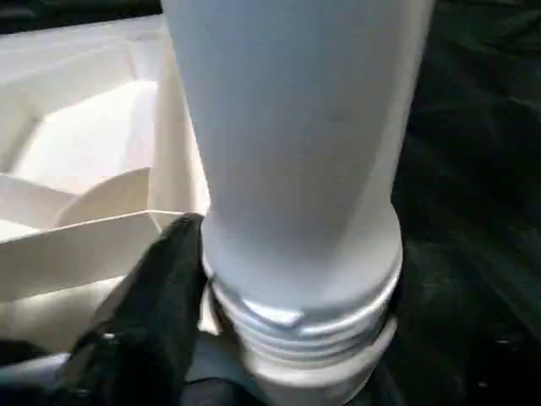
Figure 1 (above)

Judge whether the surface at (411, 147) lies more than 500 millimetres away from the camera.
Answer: Nope.
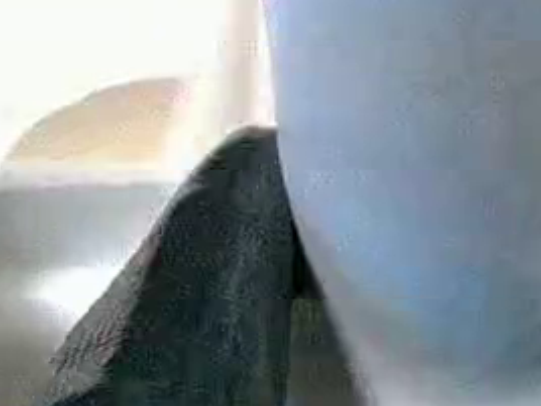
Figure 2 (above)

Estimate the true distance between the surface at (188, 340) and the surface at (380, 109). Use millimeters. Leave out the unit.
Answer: 26
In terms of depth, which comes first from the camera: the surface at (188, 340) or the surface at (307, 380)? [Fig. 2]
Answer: surface at (188, 340)
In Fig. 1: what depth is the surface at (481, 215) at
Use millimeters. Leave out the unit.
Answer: 176
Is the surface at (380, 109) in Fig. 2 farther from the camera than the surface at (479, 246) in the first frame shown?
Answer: Nope.
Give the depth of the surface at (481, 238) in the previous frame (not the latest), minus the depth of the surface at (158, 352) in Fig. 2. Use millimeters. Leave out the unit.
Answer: 95
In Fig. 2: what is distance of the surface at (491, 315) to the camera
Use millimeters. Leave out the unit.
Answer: 89
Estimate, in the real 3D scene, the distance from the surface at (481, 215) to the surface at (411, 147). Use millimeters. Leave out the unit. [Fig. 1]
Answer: 67
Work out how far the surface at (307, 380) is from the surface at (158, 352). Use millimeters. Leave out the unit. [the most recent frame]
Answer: 41
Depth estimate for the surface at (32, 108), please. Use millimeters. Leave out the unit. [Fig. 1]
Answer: 317
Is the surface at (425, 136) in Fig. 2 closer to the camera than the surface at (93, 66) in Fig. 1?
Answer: Yep.
